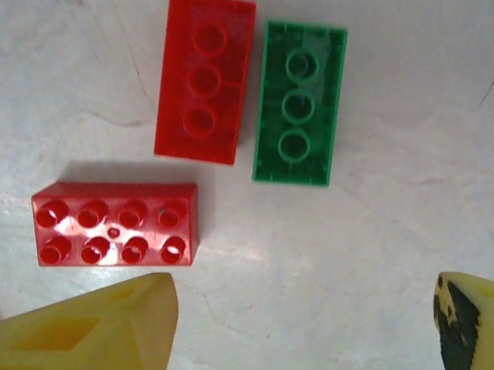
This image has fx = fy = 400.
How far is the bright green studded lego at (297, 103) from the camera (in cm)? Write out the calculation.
Real size ≈ 6.3 cm
Edges: (289, 183), (307, 24)
Size in pixels = √((307 − 289)² + (183 − 24)²) = 160 px
Depth = focal length × real size ÷ size in pixels = 400 × 6.3 ÷ 160 = 15.8 cm
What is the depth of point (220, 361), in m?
0.201
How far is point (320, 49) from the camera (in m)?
0.154
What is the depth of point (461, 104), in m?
0.184
